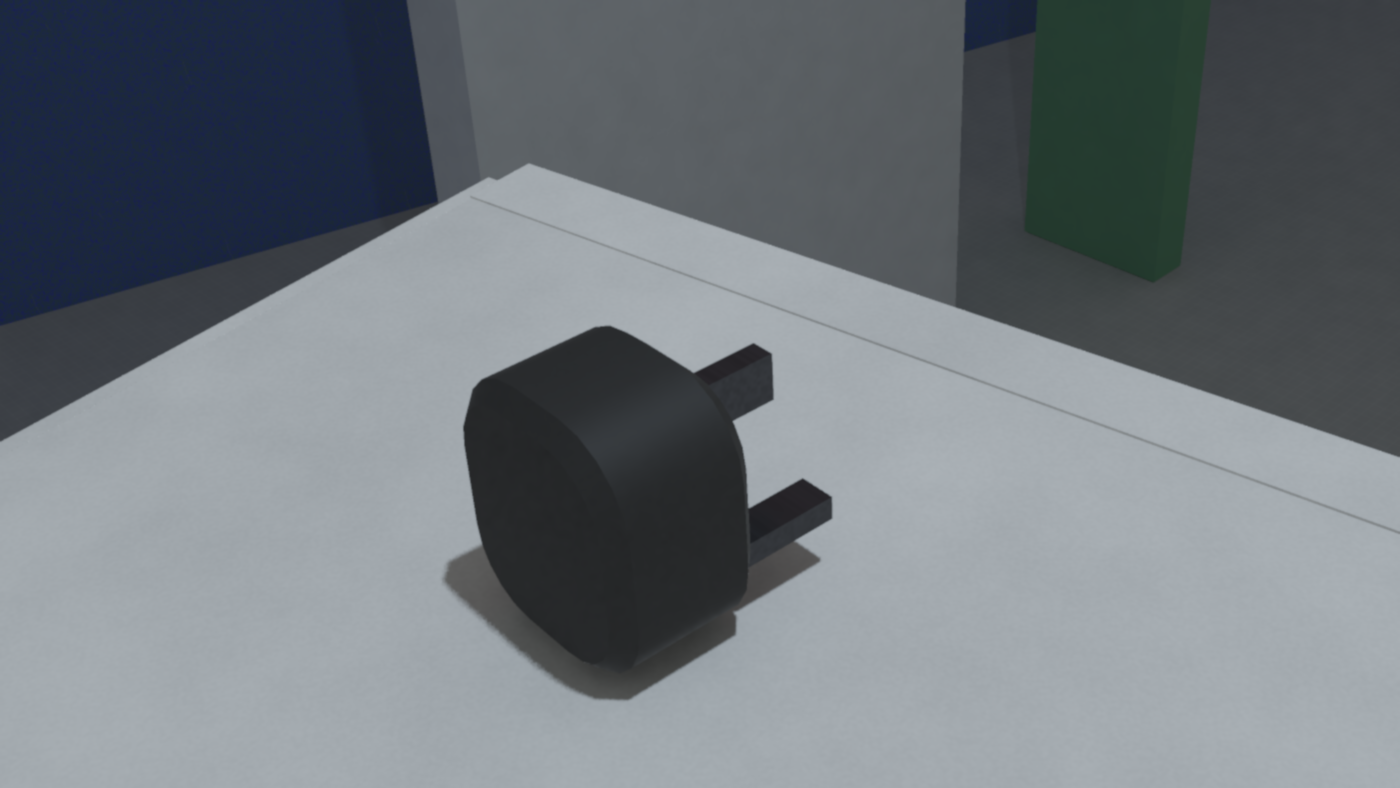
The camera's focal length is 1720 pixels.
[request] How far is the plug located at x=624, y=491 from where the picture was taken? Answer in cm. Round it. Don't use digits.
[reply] Twenty-two centimetres
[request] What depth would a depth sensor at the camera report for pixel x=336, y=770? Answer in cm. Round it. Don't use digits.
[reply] Twenty-three centimetres
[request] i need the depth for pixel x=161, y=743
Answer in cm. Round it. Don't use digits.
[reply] Twenty-three centimetres
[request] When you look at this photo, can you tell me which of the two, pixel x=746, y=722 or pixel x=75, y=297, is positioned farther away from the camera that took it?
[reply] Pixel x=75, y=297
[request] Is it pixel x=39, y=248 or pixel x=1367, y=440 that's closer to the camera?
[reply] Pixel x=1367, y=440
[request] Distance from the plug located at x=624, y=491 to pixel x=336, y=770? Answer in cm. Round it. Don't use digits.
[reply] Five centimetres
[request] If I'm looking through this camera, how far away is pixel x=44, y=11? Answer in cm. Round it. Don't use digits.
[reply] Two hundred seventy-seven centimetres
